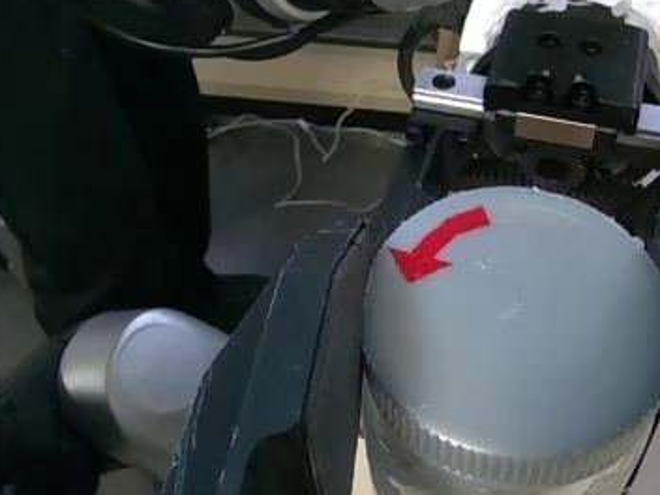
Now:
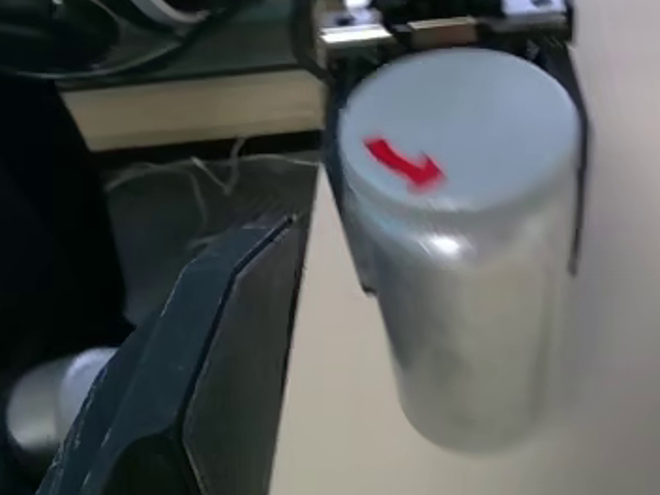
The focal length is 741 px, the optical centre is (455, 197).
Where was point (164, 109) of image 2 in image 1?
[280, 67]
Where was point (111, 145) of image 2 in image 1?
[223, 92]
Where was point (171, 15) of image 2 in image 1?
[285, 10]
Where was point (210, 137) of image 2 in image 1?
[320, 102]
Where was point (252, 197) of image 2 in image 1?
[347, 170]
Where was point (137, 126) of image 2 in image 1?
[253, 79]
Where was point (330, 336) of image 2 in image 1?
hidden
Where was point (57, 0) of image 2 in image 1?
out of view
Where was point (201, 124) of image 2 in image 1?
[313, 88]
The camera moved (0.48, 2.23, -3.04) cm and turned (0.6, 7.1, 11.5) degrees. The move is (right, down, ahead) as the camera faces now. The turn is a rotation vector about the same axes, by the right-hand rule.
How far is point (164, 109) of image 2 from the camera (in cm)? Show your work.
Same point in image 1: (280, 67)
Lens distortion: small
With the camera's turn undone = (280, 67) rotated by (-0.6, -7.1, -11.5) degrees = (158, 118)
Shift in y = 118 - 109 = 9 px, too small to triangulate
Depth by eye ≈ 146.8 cm
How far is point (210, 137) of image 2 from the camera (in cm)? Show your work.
Same point in image 1: (320, 102)
Lens distortion: small
With the camera's turn undone = (320, 102) rotated by (-0.6, -7.1, -11.5) degrees = (207, 146)
Shift in y = 146 - 137 = 9 px, too small to triangulate
Depth by eye ≈ 144.6 cm
